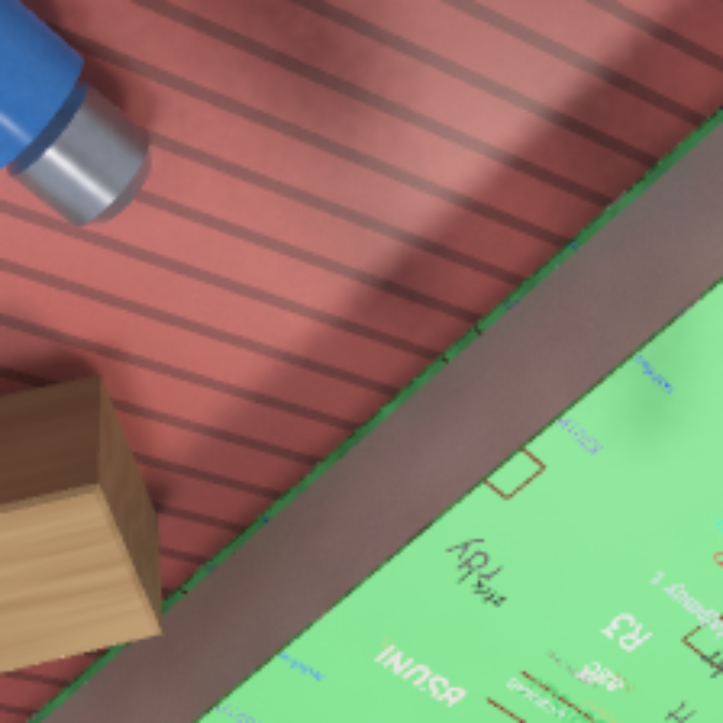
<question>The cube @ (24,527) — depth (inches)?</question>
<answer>The cube @ (24,527) sits about 7.2 inches away.</answer>
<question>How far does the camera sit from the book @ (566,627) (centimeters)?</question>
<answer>Depth: 19.9 centimeters.</answer>
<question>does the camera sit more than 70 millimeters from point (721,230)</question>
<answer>Yes.</answer>
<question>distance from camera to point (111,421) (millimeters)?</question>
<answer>202 millimeters.</answer>
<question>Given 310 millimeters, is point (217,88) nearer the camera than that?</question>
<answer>Yes.</answer>
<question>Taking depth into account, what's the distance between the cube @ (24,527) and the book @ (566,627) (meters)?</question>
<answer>About 0.080 meters, straight-line.</answer>
